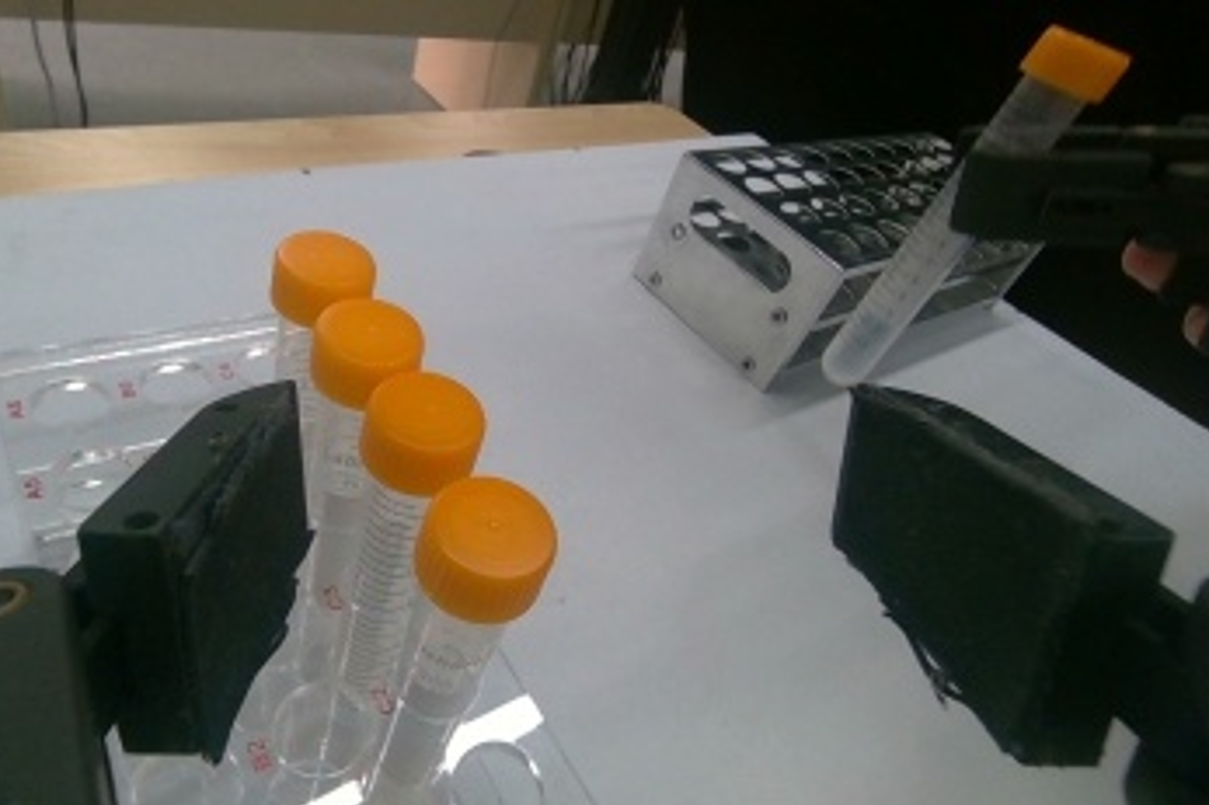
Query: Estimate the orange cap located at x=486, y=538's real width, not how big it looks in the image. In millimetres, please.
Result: 19 millimetres
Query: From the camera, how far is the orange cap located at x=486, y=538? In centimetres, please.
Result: 11.3 centimetres
